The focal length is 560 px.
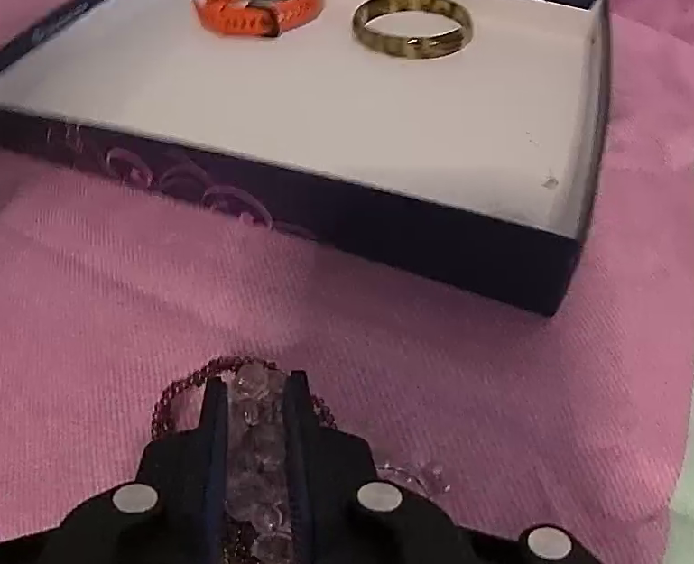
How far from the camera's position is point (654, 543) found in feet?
0.364

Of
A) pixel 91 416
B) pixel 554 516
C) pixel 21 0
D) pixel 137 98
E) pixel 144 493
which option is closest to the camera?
pixel 144 493

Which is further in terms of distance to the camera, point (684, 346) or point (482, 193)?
point (482, 193)

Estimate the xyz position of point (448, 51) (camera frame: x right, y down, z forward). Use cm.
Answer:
(5.2, -10.8, 24.5)

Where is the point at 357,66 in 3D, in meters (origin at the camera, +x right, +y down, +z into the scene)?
(0.007, -0.100, 0.244)

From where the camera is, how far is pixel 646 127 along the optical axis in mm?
208

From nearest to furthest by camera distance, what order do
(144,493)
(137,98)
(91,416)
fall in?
(144,493) → (91,416) → (137,98)

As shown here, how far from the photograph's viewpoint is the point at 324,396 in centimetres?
14.5

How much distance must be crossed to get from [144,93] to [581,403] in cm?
23.1

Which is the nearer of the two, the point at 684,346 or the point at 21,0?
the point at 684,346

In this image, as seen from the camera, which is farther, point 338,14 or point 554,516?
point 338,14

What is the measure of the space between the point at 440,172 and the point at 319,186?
5.9 cm

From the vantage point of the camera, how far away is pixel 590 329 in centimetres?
15.2

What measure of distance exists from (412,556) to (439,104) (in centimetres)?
19.2

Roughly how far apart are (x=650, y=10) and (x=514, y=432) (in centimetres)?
29.1

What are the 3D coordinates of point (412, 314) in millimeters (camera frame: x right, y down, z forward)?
(19, 9, 159)

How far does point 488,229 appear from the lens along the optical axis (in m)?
0.141

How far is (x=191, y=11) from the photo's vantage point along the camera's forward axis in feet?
0.992

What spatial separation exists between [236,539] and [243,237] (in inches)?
4.01

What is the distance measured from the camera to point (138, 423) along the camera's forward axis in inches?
5.56

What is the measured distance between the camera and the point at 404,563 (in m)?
0.066

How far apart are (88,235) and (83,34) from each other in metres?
0.177

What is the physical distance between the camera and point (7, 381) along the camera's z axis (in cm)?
15.0
